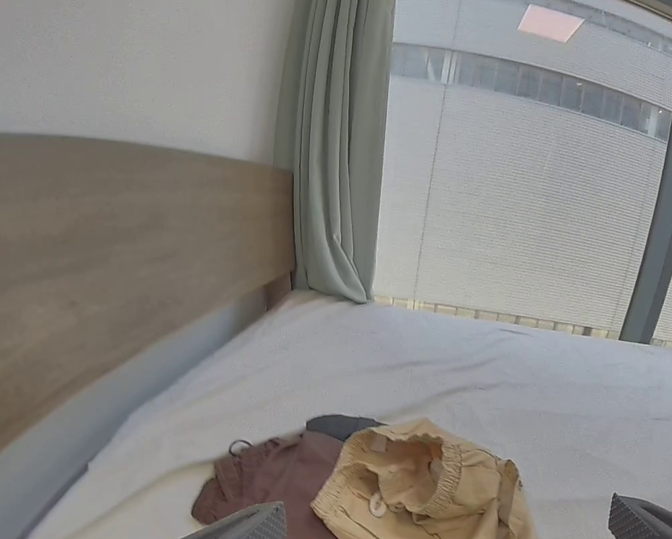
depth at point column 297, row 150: 1.32 metres
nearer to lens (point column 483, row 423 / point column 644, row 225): point column 483, row 423
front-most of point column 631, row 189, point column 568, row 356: point column 568, row 356
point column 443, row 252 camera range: 1.46 metres
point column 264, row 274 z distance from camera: 1.22 metres
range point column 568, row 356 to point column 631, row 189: 0.90 metres
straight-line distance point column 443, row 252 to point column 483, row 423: 0.93 metres
